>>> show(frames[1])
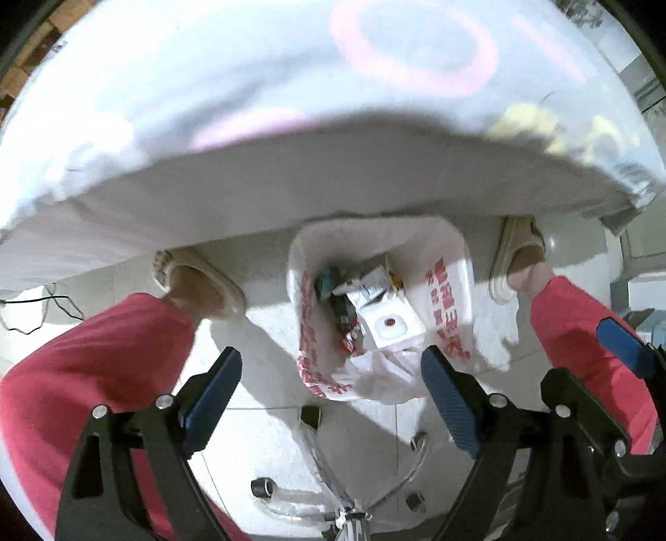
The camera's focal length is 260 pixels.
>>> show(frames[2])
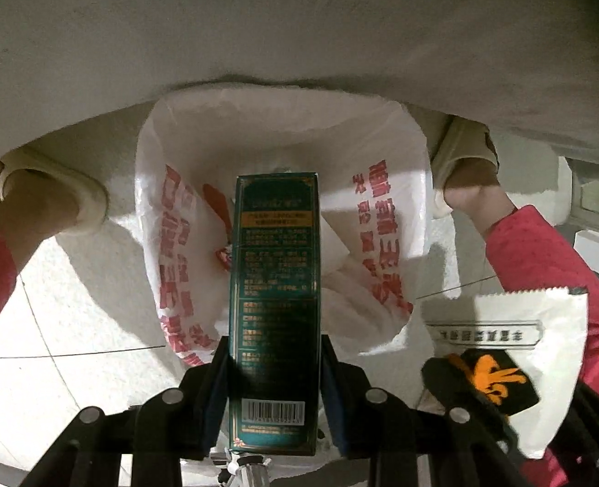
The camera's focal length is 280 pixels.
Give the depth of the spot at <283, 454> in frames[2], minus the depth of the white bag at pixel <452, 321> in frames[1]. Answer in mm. -240 mm
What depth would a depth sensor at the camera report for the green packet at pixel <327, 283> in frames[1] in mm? 435 mm
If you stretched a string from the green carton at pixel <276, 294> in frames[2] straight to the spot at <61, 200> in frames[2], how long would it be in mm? 363 mm
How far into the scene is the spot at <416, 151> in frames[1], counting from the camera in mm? 124 mm
